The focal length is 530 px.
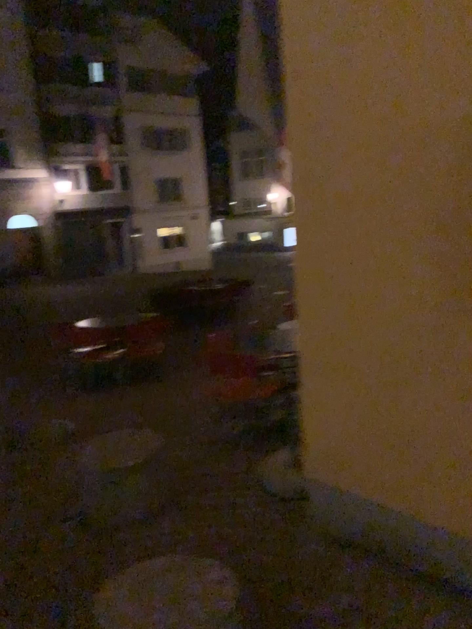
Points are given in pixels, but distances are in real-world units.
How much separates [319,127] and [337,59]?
0.86 feet

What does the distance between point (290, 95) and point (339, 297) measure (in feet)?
2.94

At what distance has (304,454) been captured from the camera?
272cm

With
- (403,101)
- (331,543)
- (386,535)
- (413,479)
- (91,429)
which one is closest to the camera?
(403,101)

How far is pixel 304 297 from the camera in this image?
2438mm

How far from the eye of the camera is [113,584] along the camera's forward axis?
70.0 inches

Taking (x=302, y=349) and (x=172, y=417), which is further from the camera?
(x=172, y=417)

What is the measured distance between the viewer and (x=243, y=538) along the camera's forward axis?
2.69 meters

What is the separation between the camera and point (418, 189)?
1953mm

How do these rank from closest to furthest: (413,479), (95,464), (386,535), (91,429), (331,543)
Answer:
(413,479) < (386,535) < (331,543) < (95,464) < (91,429)

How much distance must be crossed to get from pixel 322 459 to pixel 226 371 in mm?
1564

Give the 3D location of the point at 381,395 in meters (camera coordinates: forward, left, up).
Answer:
(2.25, -0.62, -0.38)

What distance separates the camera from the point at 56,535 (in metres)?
2.85

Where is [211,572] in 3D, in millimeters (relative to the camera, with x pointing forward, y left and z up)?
(1796, 80, -903)

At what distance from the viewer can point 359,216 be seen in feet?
7.07

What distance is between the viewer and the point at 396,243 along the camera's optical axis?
2061 millimetres

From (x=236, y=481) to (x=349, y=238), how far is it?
6.16 ft

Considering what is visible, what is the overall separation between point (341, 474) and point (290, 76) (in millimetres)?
1807

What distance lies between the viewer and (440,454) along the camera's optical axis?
2.10m

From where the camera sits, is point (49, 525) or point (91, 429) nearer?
point (49, 525)

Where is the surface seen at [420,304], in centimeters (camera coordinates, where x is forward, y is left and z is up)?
(204, -72, 1)

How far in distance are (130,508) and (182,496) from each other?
1.27 feet

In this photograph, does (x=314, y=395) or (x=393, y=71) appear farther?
(x=314, y=395)
